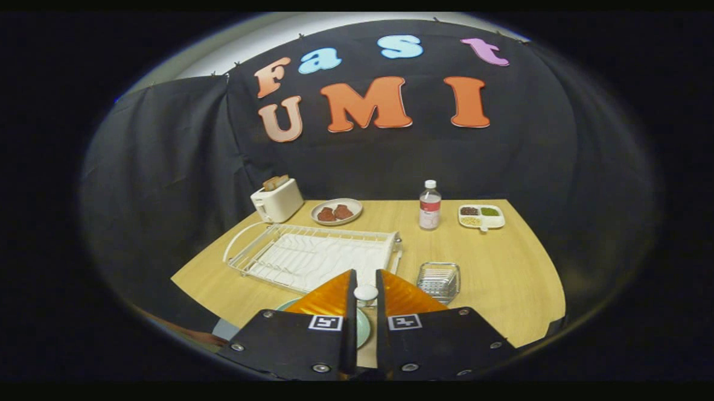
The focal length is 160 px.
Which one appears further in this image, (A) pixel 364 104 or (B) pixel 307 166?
(B) pixel 307 166

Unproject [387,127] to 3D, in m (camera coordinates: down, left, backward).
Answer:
(-0.316, -0.137, -0.635)

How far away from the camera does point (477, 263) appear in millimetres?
351

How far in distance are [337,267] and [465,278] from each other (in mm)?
363

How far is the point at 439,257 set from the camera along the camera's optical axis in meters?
0.409

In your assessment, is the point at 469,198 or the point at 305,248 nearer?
the point at 305,248

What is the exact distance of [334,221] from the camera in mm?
623

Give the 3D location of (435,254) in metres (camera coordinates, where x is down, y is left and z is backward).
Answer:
(0.162, -0.238, -0.422)

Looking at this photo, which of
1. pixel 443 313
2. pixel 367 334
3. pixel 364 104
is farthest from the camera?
pixel 364 104

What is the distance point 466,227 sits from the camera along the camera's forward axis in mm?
493

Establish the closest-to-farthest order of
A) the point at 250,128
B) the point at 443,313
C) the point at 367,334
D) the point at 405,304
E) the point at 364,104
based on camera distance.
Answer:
1. the point at 443,313
2. the point at 405,304
3. the point at 367,334
4. the point at 364,104
5. the point at 250,128

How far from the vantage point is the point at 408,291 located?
0.320 ft

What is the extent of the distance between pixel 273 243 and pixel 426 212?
0.559 meters

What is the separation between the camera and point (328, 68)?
553 mm

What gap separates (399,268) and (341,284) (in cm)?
34.5

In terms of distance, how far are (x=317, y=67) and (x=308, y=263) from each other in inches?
33.18

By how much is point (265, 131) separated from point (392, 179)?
31.81 inches

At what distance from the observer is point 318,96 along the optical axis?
64.0 cm

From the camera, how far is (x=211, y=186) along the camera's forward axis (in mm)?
754

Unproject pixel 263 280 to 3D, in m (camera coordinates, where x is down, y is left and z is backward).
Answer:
(0.244, 0.277, -0.378)

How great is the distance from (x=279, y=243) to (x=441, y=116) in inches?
32.59

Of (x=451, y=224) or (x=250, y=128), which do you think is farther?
(x=250, y=128)

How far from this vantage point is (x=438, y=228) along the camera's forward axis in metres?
0.522
